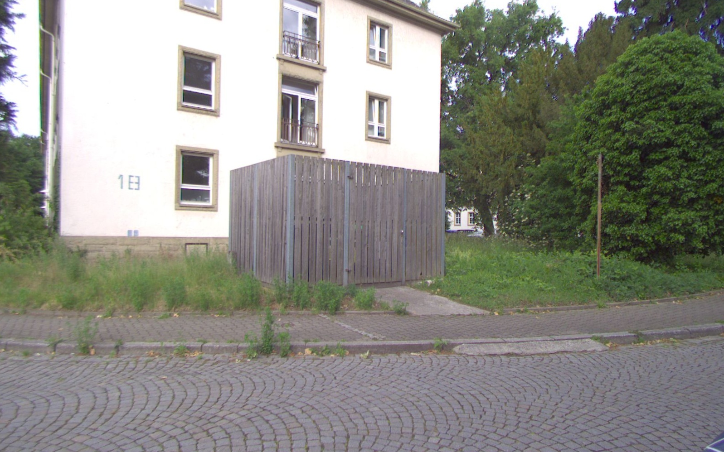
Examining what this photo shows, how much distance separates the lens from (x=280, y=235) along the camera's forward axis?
8615 millimetres

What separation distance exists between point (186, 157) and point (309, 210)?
513 inches

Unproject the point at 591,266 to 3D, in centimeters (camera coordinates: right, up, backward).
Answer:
(512, -88, -1009)

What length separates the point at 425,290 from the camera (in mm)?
9416

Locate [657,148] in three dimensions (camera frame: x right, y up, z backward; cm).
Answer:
(804, 202, -1230)

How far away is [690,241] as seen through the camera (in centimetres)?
1219

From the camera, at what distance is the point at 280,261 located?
8.59 metres

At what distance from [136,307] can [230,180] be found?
13.9ft

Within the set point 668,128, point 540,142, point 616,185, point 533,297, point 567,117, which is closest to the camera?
point 533,297

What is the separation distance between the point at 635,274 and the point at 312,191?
712cm

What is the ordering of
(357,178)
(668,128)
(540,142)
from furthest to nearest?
(540,142) → (668,128) → (357,178)

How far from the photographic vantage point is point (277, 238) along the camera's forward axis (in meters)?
8.74

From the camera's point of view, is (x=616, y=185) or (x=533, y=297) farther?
(x=616, y=185)

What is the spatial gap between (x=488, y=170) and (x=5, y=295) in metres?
21.0

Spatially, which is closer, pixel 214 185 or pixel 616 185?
pixel 616 185

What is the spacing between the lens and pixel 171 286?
745cm

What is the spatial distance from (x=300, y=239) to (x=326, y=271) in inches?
32.7

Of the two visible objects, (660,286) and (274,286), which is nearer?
(274,286)

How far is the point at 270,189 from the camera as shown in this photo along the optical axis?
29.6ft

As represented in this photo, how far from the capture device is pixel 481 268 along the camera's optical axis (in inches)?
413

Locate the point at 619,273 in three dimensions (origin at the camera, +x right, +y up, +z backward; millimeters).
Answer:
(5440, -963, -9574)

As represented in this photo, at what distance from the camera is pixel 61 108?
45.9ft

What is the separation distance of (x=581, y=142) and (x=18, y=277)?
15661mm
